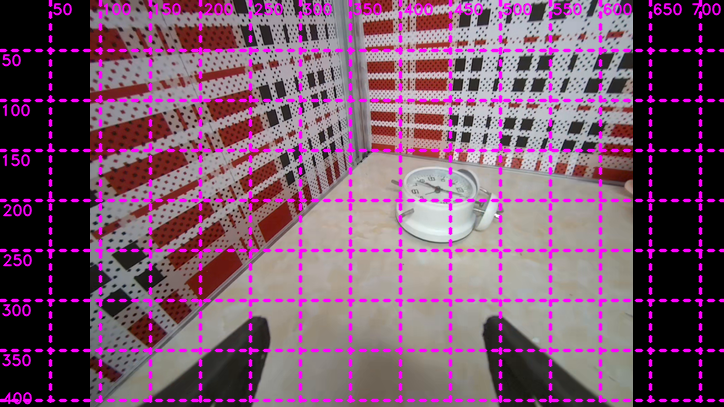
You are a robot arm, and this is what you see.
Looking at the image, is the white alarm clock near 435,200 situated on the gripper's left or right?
right
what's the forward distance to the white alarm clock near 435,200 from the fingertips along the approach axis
about 212 millimetres
